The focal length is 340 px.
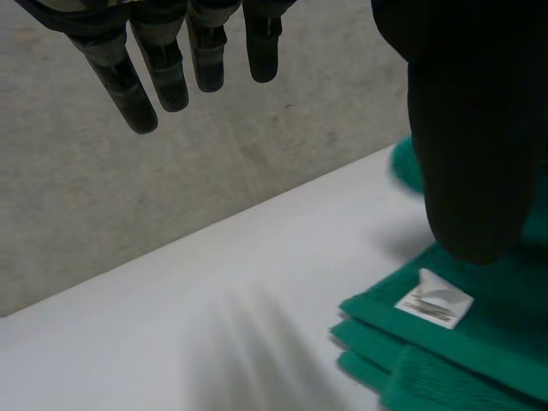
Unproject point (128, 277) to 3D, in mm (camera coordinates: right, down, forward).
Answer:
(-248, 118, 569)

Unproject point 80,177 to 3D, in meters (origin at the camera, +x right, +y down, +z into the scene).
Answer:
(-0.347, -0.055, 0.596)

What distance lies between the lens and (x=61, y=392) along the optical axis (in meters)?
0.334

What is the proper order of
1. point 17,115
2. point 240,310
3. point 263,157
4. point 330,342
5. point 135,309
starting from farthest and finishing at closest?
point 263,157 → point 17,115 → point 135,309 → point 240,310 → point 330,342

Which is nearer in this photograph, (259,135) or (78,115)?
(78,115)

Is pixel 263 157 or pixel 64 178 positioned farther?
pixel 263 157

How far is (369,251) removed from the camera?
15.88 inches

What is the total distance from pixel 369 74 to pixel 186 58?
39.9cm

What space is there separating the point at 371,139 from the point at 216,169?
0.368 metres

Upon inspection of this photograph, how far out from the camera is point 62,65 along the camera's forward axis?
0.556 meters

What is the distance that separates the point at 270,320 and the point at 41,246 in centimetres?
48.9

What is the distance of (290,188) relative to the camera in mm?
737

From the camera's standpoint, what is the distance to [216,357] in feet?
1.021

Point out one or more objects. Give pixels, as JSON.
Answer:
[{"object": "label", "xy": [435, 300]}]

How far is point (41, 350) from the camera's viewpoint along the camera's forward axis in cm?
43.1

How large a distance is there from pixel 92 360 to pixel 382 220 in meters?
0.395

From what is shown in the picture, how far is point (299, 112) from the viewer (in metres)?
0.711

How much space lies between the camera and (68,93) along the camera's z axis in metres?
0.566
